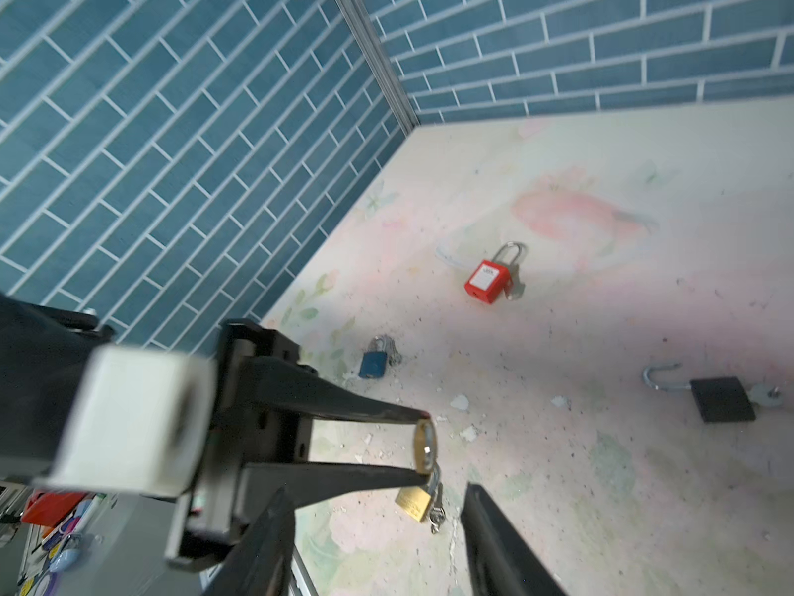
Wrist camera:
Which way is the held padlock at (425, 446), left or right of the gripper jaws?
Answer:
right
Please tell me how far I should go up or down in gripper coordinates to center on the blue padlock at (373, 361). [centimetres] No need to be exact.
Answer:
18 down
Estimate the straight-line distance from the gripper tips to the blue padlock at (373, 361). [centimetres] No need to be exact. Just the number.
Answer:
38
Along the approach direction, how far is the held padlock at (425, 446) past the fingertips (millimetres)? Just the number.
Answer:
42
